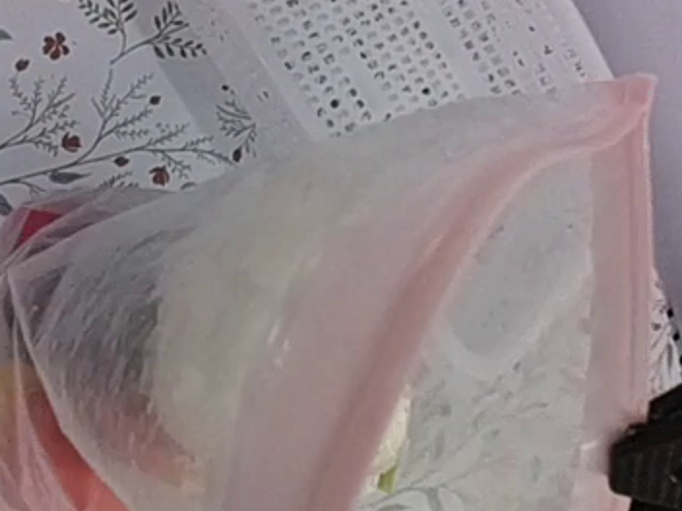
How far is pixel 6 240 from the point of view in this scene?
1.008 feet

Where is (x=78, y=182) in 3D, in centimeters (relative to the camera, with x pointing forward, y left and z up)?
(34.6, 14.6, 4.1)

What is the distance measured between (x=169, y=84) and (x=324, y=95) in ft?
0.36

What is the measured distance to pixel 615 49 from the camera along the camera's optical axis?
0.65 meters

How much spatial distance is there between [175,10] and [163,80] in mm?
51

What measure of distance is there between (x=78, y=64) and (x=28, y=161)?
0.218 feet

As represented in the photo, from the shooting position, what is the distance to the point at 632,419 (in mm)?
134

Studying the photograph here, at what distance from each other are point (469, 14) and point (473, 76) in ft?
0.17

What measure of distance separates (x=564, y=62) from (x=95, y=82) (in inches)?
13.19

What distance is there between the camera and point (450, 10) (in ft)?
1.64

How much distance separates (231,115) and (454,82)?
19.9 centimetres

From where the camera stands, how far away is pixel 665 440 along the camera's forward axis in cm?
12.7

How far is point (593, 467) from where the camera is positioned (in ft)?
0.46

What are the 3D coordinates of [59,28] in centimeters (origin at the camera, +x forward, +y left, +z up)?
(35.0, 16.5, 13.5)

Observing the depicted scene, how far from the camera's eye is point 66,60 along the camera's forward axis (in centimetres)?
35.1

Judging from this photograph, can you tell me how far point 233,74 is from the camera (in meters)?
0.40

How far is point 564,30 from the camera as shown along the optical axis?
45.5cm

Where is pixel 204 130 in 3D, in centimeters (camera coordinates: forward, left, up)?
(39.3, 8.3, 7.7)
